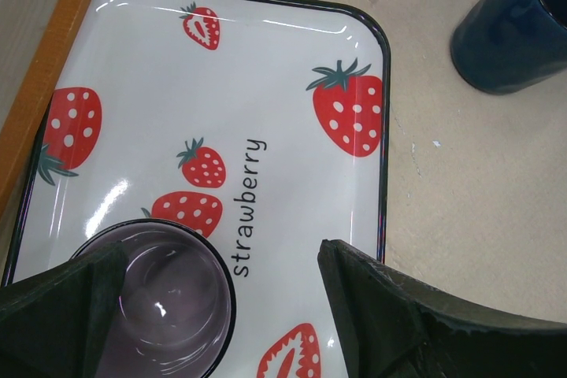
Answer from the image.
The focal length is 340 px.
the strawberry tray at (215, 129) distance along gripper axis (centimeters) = 13.9
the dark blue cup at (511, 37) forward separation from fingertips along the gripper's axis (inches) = 6.5
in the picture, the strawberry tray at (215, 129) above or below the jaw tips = above
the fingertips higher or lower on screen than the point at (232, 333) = higher
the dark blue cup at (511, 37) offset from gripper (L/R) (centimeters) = right 20.4
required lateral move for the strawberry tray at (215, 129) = left
